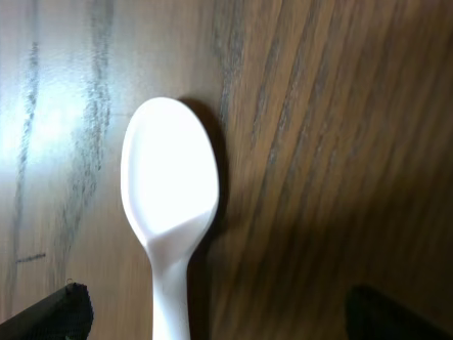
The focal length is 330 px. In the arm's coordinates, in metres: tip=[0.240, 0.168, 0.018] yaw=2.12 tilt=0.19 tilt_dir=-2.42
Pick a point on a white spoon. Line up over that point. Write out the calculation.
White spoon: at (169, 175)
Where the gripper would land: (214, 253)
Error right in the image ≈ -0.016 m
Error up in the image ≈ 0.031 m
Image right, in the arm's axes = (cos(yaw), sin(yaw)) = (cos(2.12), sin(2.12)) = (-0.522, 0.853)
Image up, in the arm's axes = (-sin(yaw), cos(yaw)) = (-0.853, -0.522)
Move = error right · image right + error up · image up = -0.016 · (-0.522, 0.853) + 0.031 · (-0.853, -0.522) = (-0.018, -0.030) m
New position = tip + move = (0.240, 0.168) + (-0.018, -0.030) = (0.222, 0.138) m
Length of the move = √((-0.018)² + (-0.030)²) = 0.035 m
Lined up before moving (within 0.02 m)? 0.035 ≥ 0.02, so no
